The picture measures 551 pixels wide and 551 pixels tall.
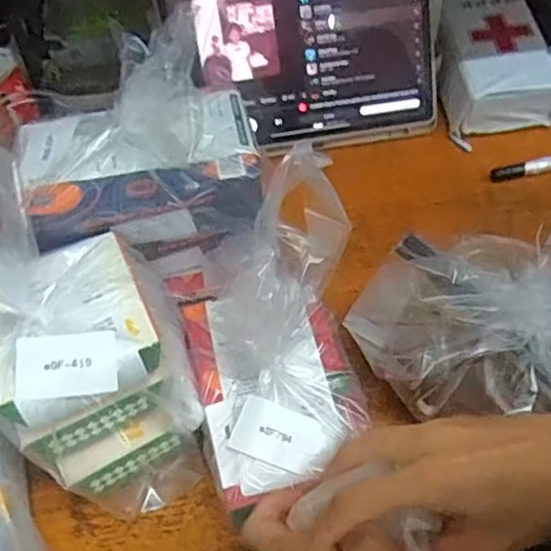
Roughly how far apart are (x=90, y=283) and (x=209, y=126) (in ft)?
0.503

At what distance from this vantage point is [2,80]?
66.0cm

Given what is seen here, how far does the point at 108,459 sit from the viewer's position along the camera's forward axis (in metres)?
0.454

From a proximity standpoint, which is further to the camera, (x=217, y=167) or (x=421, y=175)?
(x=421, y=175)

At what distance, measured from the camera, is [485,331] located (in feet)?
1.334

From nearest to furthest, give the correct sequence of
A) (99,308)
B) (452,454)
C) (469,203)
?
1. (452,454)
2. (99,308)
3. (469,203)

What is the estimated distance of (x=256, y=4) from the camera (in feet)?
2.198

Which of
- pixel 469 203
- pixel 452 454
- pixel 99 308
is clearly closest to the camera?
pixel 452 454

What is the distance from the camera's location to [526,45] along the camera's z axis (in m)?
0.710

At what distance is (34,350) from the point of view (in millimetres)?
397

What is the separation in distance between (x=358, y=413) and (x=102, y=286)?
203mm

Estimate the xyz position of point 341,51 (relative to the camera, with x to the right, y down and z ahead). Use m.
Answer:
(0.071, -0.238, 0.687)

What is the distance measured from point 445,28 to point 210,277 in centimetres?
42.9

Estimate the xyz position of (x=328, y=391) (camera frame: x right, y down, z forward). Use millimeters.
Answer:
(39, 86, 463)

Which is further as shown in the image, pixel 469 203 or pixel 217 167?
pixel 469 203

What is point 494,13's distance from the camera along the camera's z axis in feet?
2.447

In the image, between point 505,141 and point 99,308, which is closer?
point 99,308

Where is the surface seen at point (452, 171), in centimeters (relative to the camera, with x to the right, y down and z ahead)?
(19.1, -11.2, 68.2)

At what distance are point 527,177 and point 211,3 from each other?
374mm

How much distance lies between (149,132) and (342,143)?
29.5 cm

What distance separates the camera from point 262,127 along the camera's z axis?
707 millimetres

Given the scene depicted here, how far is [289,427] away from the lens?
0.444m

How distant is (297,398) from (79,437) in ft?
0.508
